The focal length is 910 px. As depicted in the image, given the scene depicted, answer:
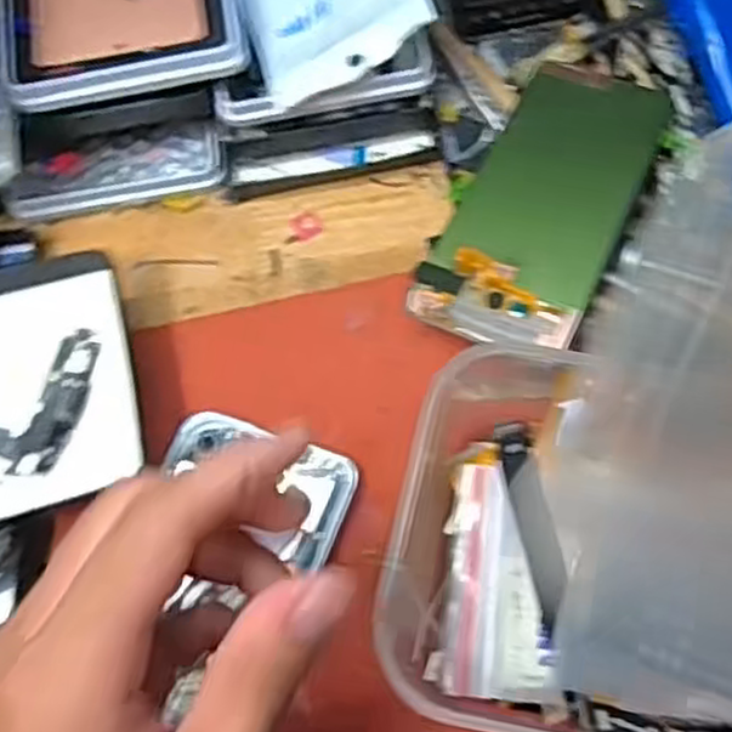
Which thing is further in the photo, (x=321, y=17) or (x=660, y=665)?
(x=321, y=17)

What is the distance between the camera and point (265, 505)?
0.28m

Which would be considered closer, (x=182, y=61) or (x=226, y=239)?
(x=182, y=61)

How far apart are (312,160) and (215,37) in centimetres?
7.9

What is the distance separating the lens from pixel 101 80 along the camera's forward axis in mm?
403

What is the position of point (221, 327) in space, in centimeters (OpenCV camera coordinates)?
(-6.4, -1.9, 42.3)

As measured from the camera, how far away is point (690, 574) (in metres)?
0.33

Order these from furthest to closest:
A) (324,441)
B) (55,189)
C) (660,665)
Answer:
(55,189) > (324,441) > (660,665)

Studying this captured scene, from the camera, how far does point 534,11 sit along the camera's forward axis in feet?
1.49

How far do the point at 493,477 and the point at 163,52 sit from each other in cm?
23.3

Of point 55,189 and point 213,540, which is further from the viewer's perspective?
point 55,189

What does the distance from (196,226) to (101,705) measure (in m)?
0.27

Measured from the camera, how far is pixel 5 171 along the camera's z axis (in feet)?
1.33

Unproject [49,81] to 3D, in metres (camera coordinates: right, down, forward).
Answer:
(-0.136, -0.124, 0.405)

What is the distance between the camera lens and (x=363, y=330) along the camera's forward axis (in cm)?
41.6

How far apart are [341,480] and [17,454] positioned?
0.424 feet

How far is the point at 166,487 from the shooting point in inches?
9.48

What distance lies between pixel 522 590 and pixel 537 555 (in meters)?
0.01

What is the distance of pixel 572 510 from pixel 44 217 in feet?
0.94

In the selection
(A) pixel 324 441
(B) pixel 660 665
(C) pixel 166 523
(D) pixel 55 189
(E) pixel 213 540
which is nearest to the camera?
(C) pixel 166 523

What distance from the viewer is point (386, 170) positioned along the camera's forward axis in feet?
1.47

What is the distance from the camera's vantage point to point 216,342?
419 mm

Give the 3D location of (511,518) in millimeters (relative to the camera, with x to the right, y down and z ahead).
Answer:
(55, 56, 340)
